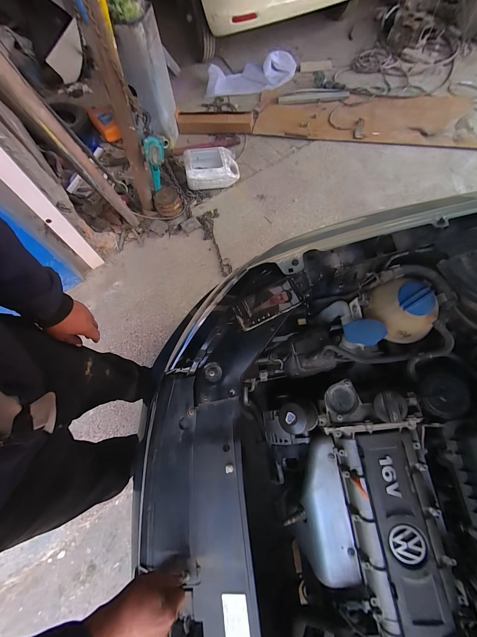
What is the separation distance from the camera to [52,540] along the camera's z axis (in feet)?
3.460

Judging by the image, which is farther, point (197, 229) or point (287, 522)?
point (197, 229)

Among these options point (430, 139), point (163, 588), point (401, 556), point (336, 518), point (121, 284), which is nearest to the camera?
point (163, 588)

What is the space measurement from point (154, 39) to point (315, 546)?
236.6 centimetres

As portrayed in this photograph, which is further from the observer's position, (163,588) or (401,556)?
(401,556)

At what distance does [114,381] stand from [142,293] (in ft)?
2.705

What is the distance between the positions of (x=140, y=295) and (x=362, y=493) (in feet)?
4.353

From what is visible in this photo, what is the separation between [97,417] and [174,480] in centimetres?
84.8

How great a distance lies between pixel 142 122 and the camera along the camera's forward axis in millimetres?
1242

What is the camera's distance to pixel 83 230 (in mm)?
1418

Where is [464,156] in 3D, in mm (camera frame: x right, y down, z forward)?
(1467, -1051, 1695)

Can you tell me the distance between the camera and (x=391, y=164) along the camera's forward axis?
5.484 feet

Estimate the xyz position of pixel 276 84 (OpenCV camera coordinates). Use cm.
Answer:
(30.4, -186.4, 208.6)

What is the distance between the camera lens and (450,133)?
175.2 centimetres

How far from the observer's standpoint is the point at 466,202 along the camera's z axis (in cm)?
60.6

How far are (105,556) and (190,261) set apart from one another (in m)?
1.395

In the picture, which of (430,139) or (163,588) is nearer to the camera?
(163,588)

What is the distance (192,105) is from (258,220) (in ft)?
4.419

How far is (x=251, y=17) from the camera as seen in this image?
74.46 inches

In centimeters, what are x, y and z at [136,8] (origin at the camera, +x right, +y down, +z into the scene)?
(-54.2, -164.9, 139.0)

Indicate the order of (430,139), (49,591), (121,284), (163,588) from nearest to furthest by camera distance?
(163,588) → (49,591) → (121,284) → (430,139)

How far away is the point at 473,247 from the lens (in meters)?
0.581

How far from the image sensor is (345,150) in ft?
5.776
